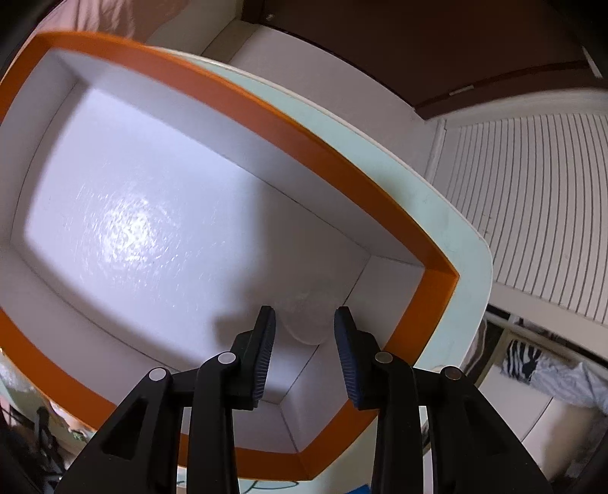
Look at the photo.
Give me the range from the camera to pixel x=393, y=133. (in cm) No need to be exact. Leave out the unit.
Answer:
69
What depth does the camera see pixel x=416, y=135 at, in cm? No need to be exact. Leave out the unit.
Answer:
72
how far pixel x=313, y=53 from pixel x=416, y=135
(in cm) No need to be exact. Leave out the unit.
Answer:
47
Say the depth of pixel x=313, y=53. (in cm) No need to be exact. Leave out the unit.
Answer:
56
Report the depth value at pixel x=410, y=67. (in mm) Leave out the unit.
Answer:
496
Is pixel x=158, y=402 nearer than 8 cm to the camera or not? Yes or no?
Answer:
yes
